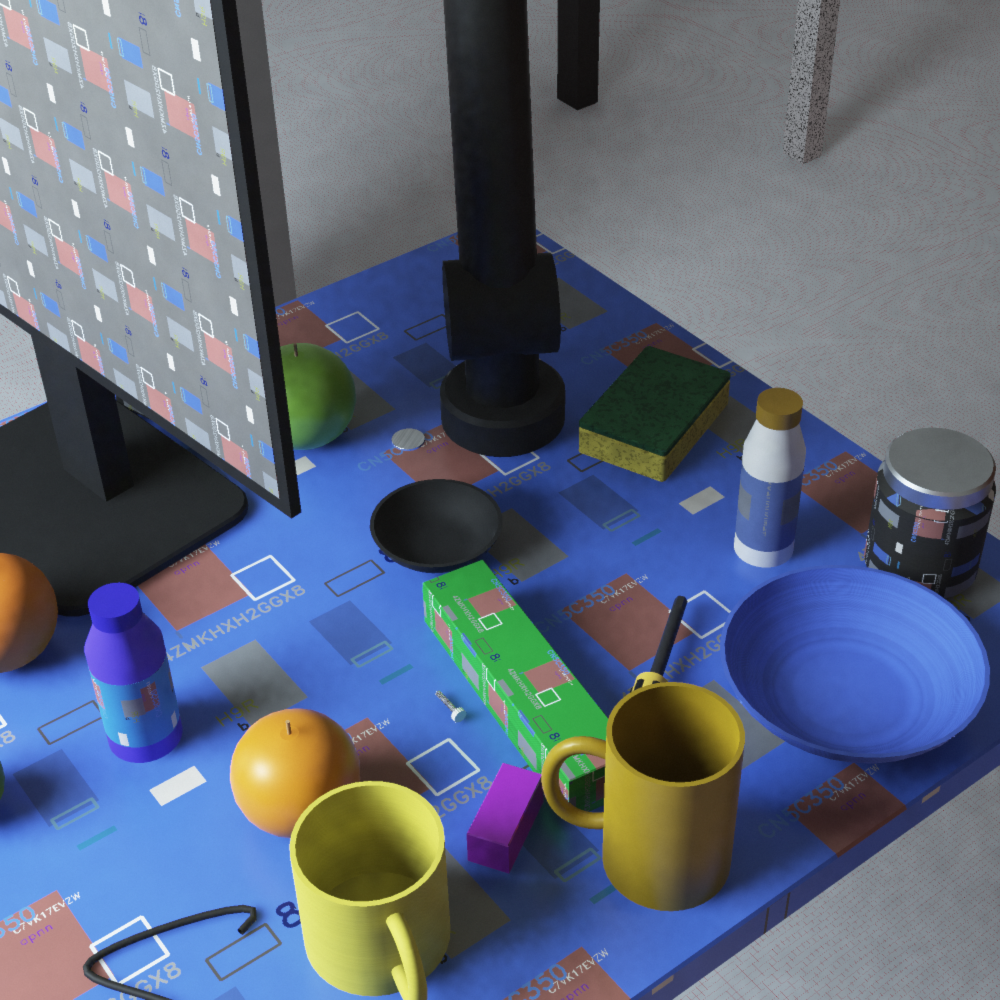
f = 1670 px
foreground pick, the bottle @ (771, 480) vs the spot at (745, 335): the bottle @ (771, 480)
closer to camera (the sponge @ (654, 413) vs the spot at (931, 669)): the spot at (931, 669)
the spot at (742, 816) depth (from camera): 39.9 inches
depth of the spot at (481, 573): 44.3 inches
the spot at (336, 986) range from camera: 36.5 inches
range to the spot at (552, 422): 50.2 inches
